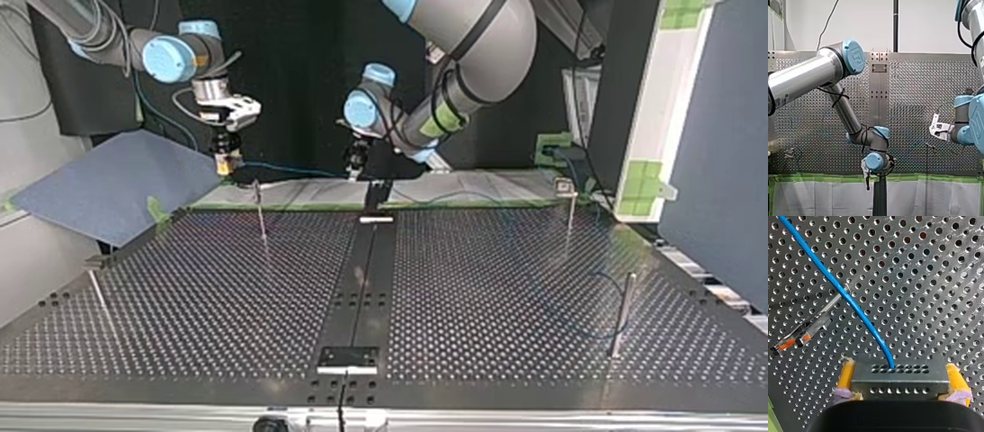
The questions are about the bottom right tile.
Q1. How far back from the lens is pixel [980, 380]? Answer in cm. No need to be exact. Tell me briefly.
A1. The z-distance from the camera to pixel [980, 380] is 40 cm.

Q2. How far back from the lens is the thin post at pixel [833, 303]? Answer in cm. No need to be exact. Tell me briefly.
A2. The z-distance from the camera to the thin post at pixel [833, 303] is 33 cm.

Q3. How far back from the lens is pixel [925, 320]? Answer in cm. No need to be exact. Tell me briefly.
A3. The z-distance from the camera to pixel [925, 320] is 38 cm.

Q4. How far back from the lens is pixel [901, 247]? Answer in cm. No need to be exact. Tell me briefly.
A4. The z-distance from the camera to pixel [901, 247] is 34 cm.

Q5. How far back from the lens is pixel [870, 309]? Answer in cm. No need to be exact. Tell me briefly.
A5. The z-distance from the camera to pixel [870, 309] is 39 cm.

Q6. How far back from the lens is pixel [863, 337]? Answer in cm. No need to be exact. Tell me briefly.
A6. The z-distance from the camera to pixel [863, 337] is 41 cm.

